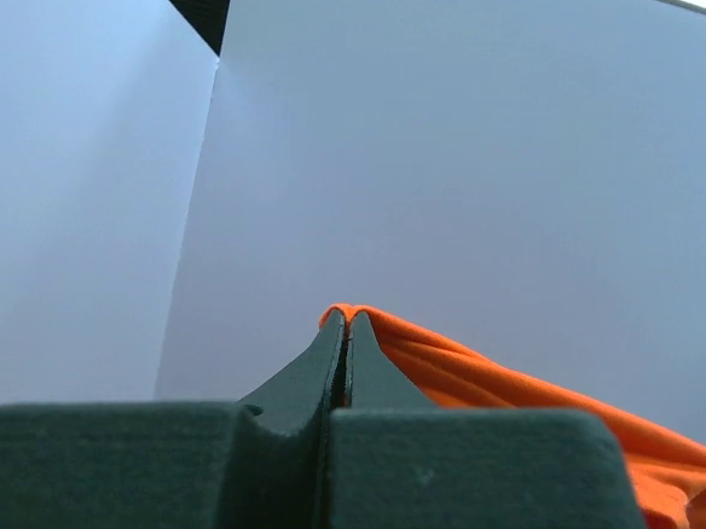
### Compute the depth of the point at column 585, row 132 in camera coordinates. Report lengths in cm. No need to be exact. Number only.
76

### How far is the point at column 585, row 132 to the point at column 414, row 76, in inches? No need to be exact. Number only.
12

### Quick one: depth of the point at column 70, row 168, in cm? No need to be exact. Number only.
52

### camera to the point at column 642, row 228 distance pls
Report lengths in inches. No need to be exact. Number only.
31

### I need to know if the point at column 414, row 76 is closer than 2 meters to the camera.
yes

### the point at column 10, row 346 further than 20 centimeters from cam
yes

